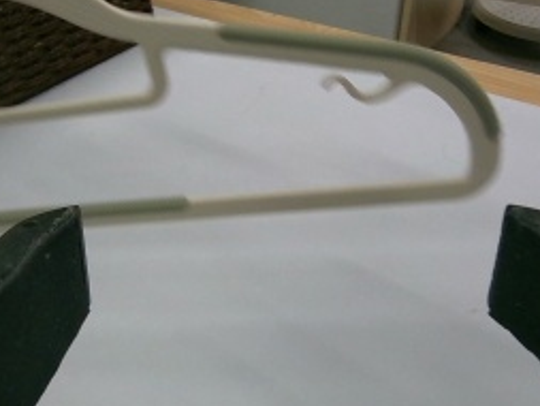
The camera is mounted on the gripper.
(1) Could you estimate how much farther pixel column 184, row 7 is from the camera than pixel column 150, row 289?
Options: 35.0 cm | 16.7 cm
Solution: 35.0 cm
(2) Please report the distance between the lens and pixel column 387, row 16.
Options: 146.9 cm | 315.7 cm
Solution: 146.9 cm
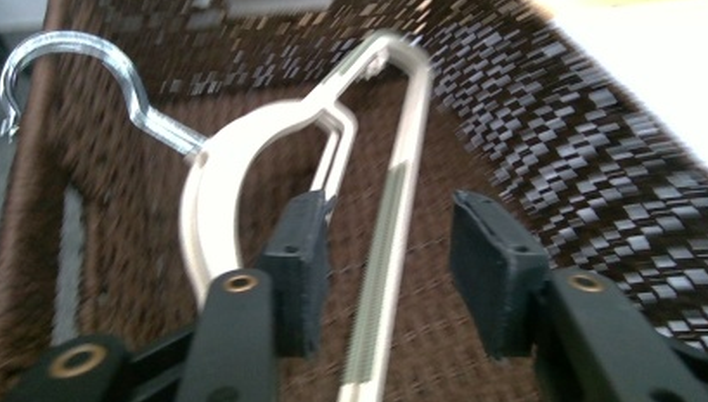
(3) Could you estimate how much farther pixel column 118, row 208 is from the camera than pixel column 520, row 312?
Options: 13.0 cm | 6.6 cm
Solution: 13.0 cm
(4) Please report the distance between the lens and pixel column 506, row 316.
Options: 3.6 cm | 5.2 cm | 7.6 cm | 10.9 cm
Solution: 7.6 cm
